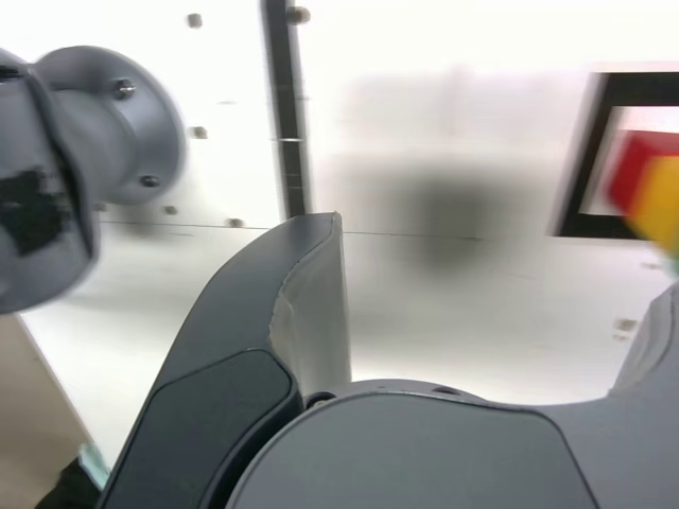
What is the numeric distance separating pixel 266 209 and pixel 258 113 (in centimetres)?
6.9

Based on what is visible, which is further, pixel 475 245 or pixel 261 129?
pixel 475 245

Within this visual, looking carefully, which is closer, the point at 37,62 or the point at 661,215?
the point at 661,215

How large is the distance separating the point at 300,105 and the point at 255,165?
2.12 inches

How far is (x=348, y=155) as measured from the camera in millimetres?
275

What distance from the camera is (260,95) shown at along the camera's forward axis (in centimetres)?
26.0

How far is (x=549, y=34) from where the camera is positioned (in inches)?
8.77

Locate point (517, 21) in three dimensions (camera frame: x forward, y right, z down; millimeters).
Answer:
(221, 98, -126)

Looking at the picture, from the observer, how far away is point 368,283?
33.1 cm

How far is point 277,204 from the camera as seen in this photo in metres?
0.301

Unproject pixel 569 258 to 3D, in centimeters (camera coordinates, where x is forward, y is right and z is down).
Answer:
(29.6, 16.7, 0.2)

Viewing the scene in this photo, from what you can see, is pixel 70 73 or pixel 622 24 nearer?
pixel 622 24

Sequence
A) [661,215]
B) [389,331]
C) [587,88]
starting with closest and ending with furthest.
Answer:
1. [661,215]
2. [587,88]
3. [389,331]

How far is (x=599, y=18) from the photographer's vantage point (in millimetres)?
216

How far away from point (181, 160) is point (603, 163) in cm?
27.8

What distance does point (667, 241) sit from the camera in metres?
0.207

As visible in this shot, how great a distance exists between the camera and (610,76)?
23.0 cm

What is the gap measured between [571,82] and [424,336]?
0.215 meters

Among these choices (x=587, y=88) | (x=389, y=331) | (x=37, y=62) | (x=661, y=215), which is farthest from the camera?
(x=389, y=331)

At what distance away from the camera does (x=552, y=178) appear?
26.6 cm

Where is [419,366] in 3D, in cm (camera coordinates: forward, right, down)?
(37.5, 7.6, 10.1)

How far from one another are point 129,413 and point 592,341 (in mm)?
487

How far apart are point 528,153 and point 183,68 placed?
0.223m
